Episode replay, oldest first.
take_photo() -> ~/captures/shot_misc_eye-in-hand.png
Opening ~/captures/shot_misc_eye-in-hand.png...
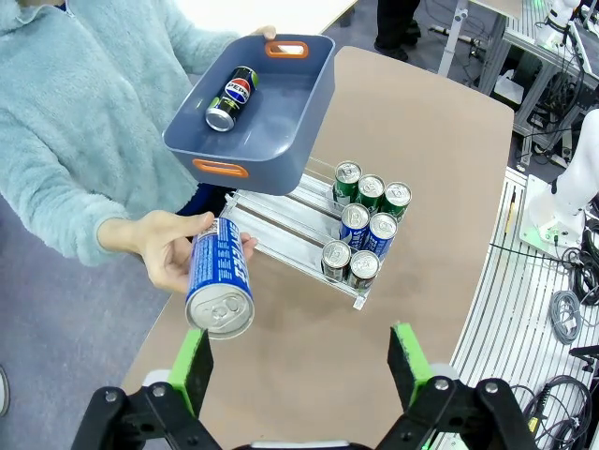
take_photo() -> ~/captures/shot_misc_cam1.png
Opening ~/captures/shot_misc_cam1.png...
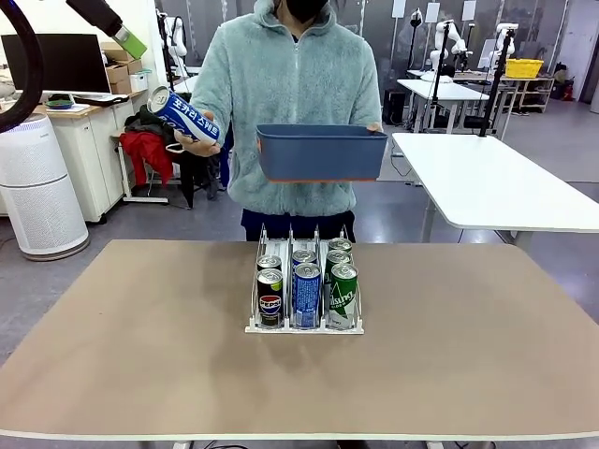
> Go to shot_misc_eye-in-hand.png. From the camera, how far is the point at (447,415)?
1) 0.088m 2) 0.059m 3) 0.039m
1)
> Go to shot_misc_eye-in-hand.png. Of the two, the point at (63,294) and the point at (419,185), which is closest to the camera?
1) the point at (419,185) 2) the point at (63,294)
1)
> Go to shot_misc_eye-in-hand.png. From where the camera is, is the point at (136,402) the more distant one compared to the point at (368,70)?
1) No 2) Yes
1)
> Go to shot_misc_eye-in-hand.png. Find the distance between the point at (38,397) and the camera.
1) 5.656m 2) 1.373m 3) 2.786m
2)
